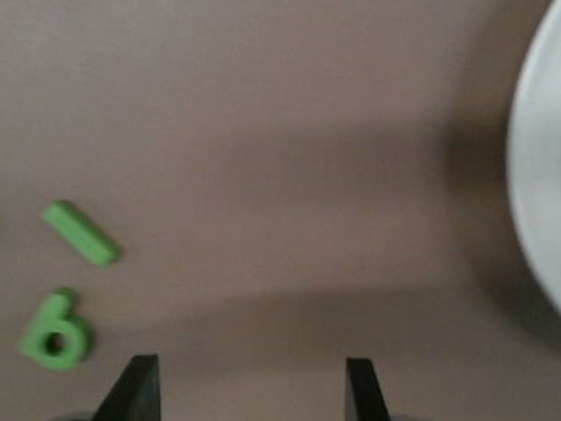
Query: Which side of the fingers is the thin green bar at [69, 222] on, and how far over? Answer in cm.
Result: left by 7.8
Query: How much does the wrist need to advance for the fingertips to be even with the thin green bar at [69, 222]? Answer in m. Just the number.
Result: 0.064
